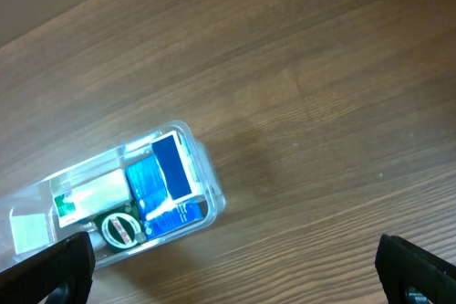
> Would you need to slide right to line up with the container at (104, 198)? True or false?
false
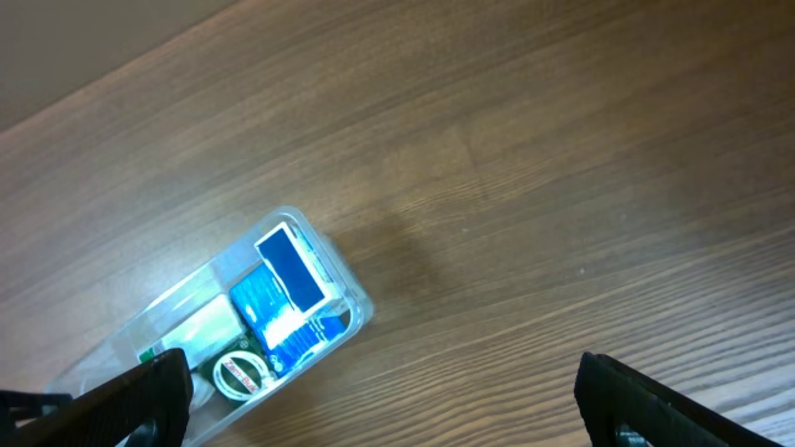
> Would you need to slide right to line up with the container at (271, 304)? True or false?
false
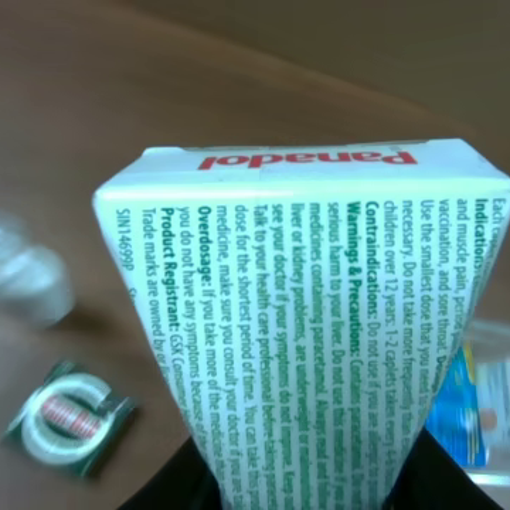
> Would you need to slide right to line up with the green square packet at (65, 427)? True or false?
false
